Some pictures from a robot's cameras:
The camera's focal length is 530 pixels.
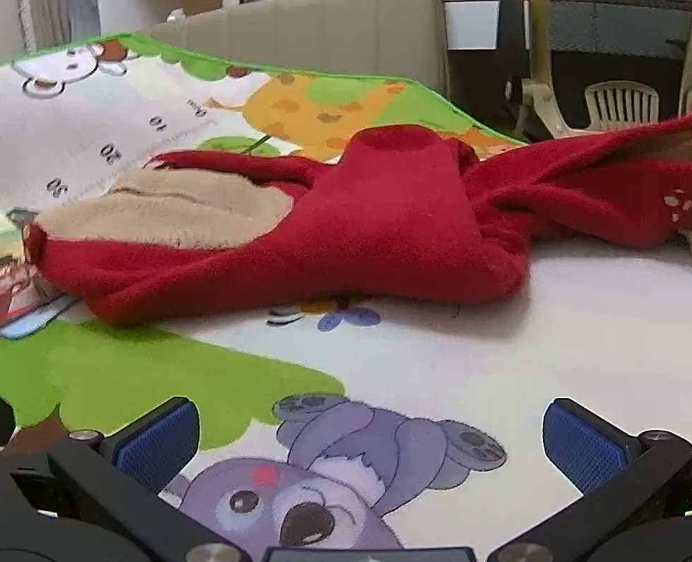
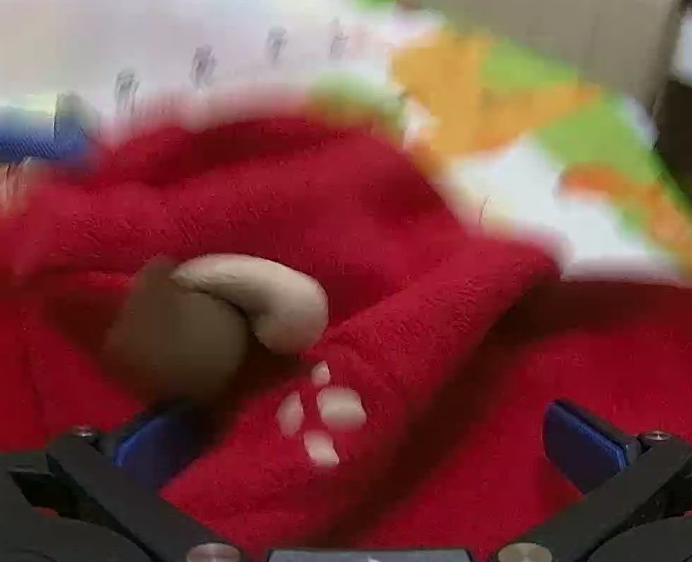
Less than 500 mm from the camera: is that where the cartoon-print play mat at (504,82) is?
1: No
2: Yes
1

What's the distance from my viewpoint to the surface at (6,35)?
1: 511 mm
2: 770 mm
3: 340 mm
1

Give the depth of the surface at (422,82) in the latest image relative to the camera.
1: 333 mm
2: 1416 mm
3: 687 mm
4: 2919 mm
3

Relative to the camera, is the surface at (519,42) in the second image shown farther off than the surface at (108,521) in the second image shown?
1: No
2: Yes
2

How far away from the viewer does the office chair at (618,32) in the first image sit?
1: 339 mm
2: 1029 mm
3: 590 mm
2

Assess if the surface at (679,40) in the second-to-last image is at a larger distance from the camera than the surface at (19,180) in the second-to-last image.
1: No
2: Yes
2

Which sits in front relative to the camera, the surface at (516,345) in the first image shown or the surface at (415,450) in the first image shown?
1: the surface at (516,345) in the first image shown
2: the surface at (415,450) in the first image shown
2

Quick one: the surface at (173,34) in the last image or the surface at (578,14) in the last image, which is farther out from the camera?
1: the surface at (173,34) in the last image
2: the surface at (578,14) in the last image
2

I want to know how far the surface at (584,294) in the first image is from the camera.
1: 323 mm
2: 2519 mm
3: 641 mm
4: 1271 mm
1

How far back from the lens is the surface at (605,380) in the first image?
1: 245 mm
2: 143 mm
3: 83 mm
1

